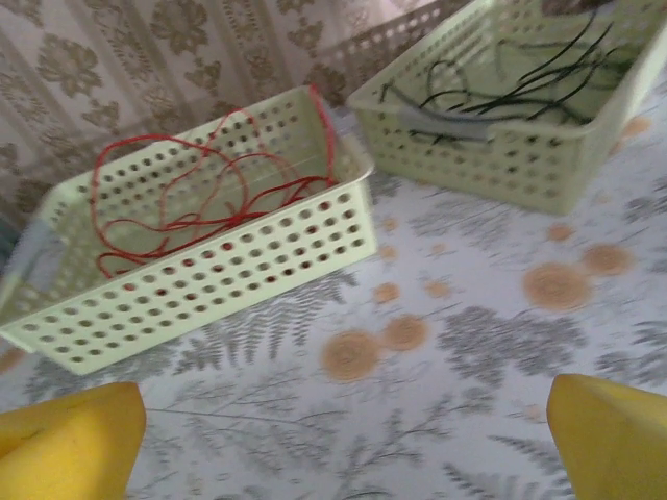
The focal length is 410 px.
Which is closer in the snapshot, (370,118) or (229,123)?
(370,118)

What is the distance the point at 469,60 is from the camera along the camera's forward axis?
1.646 ft

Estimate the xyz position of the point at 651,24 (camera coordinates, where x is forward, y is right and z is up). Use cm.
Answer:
(41.0, 32.0, 23.0)

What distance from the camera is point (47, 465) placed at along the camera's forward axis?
6.6 cm

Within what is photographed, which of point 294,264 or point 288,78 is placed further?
point 288,78

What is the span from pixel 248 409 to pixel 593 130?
288mm

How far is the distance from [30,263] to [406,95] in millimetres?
386

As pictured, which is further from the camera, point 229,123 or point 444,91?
point 444,91

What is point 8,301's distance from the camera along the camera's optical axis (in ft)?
0.97

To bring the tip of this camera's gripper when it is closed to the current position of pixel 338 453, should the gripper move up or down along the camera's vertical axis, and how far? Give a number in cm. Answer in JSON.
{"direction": "down", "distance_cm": 8.4}

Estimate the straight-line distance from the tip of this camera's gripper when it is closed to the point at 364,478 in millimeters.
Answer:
157

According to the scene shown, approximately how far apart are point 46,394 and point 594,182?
0.48m

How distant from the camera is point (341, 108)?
1.846 feet

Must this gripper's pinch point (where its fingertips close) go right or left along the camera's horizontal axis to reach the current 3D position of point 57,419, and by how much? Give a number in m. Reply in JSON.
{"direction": "left", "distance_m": 0.053}

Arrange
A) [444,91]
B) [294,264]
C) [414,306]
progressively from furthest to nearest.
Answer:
[444,91] → [294,264] → [414,306]

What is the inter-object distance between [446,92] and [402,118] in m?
0.18

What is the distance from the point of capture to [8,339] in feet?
0.92

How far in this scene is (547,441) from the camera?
210 mm

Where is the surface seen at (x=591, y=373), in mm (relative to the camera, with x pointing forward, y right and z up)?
(227, 144, -69)

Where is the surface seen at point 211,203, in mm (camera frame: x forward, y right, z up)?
(459, -143, 53)

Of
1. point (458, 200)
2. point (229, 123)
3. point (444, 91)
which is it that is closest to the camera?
point (458, 200)

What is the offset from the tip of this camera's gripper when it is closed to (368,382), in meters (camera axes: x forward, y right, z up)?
(0.167, 0.018, -0.051)

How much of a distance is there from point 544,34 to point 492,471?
1.614 feet

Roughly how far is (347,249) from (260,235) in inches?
2.90

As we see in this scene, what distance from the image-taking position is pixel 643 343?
231 mm

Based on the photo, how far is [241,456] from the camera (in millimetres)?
249

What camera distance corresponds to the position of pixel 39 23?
0.45 m
